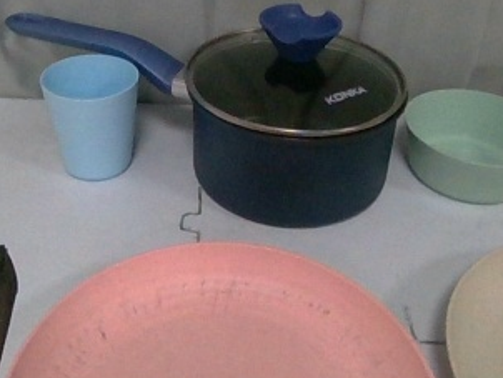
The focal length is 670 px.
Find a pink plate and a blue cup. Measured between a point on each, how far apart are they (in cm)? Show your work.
Pink plate: at (214, 370), depth ≈ 38.8 cm
Blue cup: at (75, 110), depth ≈ 50.2 cm
Offset in the image plane ≈ 18.4 cm
Depth offset = 50.2 - 38.8 = 11.4 cm
Total distance = √(offset in the image plane² + depth offset²) = √(18.4² + 11.4²) = 21.6 cm
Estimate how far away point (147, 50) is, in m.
0.559
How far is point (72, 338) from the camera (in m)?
0.393
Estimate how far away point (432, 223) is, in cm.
51.4
